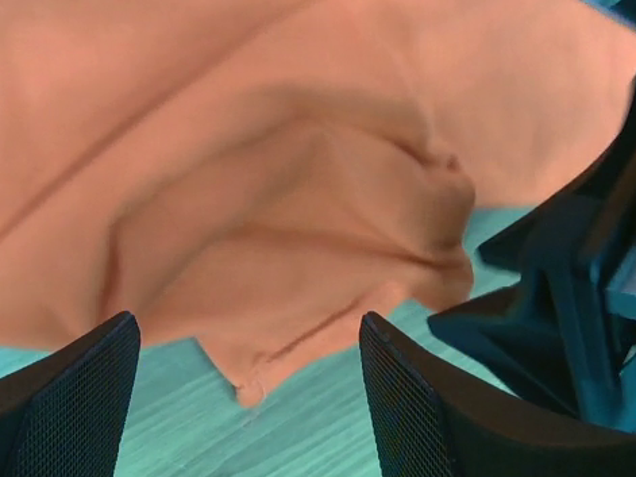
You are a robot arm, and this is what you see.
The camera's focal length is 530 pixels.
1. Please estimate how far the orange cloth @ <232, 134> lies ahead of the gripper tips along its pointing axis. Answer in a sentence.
In the pointing direction, the distance still to close between the jaws and the orange cloth @ <232, 134> is 0.072m.
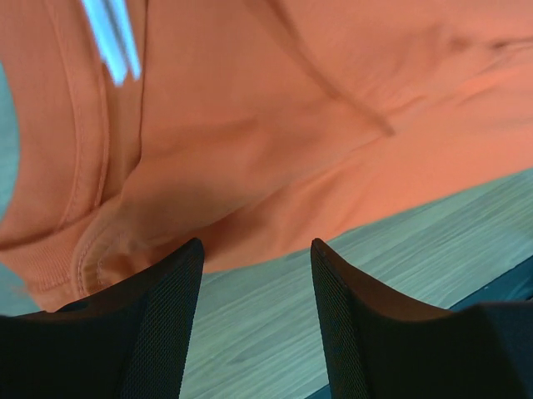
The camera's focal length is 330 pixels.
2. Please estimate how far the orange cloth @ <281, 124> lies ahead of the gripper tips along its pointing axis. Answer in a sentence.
In the pointing direction, the distance still to close between the jaws and the orange cloth @ <281, 124> is 0.045m.
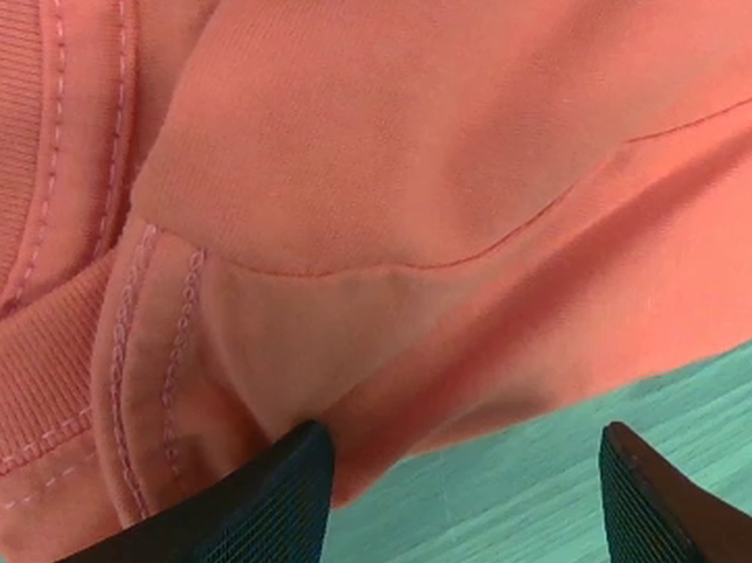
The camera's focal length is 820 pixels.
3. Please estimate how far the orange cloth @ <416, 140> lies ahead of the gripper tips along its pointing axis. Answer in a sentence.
In the pointing direction, the distance still to close between the jaws and the orange cloth @ <416, 140> is 0.022m.
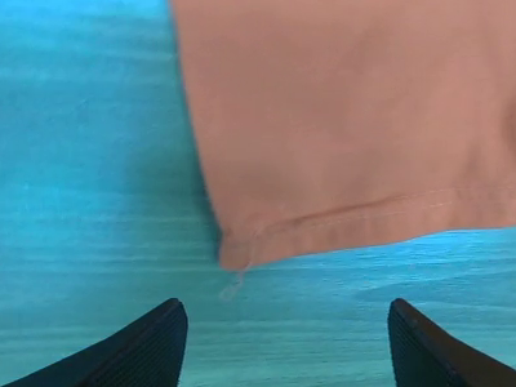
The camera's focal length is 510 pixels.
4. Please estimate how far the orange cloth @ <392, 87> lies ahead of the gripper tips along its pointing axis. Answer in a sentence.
In the pointing direction, the distance still to close between the jaws and the orange cloth @ <392, 87> is 0.085m.
